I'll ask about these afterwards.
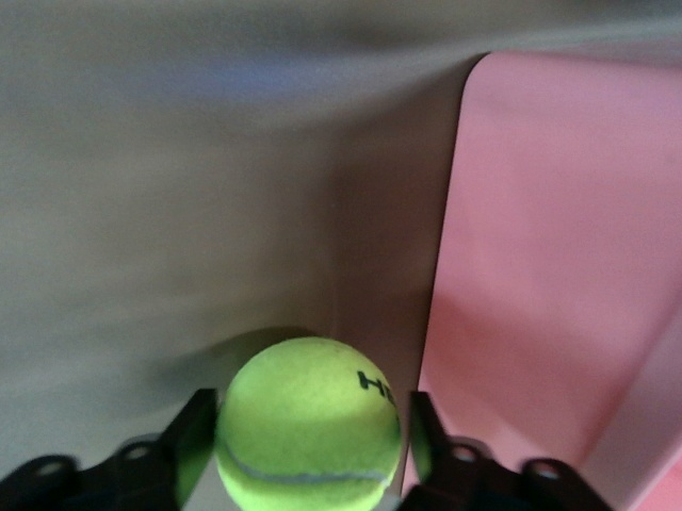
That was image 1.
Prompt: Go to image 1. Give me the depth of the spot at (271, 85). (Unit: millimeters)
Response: 113 mm

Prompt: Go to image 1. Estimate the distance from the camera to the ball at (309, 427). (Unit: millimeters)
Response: 123 mm

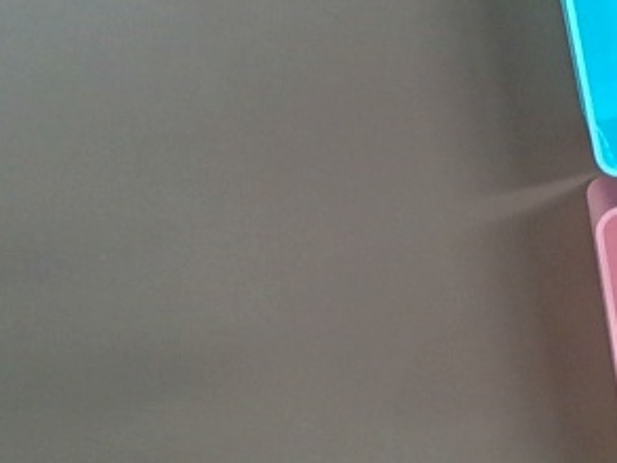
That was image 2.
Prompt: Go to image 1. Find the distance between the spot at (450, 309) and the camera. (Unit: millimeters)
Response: 173 mm

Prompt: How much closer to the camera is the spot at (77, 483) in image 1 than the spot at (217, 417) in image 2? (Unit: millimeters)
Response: 540 mm

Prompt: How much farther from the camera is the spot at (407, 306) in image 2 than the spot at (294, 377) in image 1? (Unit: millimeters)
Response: 460 mm

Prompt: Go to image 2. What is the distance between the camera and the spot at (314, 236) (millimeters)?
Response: 584 mm

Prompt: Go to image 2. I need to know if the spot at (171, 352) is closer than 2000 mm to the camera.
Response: yes

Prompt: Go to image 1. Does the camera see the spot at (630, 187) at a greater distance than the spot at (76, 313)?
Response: no

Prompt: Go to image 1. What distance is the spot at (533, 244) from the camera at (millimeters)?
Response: 120 mm

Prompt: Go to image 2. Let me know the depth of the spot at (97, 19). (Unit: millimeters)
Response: 559 mm

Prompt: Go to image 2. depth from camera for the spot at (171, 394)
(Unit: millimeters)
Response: 644 mm

